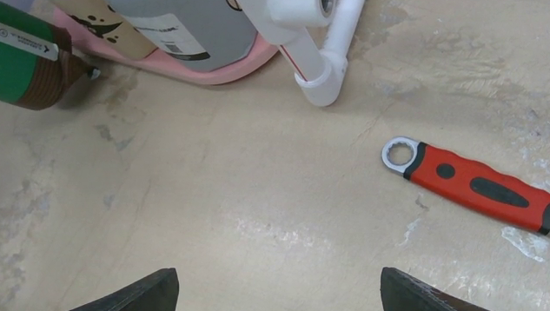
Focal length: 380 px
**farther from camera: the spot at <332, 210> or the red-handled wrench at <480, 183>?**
The spot at <332, 210> is further.

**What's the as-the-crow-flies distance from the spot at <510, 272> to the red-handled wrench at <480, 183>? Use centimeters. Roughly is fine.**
Straight line: 7 centimeters.

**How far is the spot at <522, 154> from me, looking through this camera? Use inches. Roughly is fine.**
Estimated at 11 inches.

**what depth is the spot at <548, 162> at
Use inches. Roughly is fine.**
Estimated at 11 inches.

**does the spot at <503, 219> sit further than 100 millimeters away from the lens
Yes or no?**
yes

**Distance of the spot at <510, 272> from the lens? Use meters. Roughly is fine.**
0.27 meters or so.

